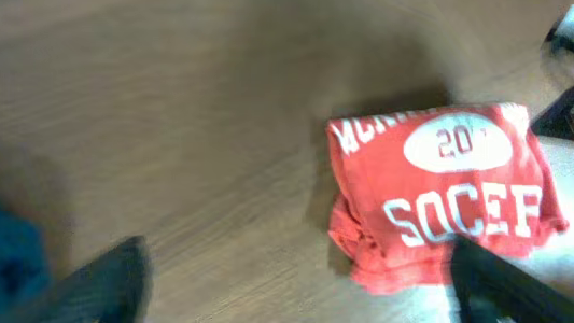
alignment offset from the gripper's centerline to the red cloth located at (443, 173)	right by 14.8 centimetres; down by 12.7 centimetres
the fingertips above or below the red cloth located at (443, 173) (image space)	below
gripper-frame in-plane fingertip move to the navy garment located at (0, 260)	left by 24.7 centimetres; down by 15.1 centimetres
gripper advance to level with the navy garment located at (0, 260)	13.8 centimetres
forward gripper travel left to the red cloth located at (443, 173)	23.3 centimetres
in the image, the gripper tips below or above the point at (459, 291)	above
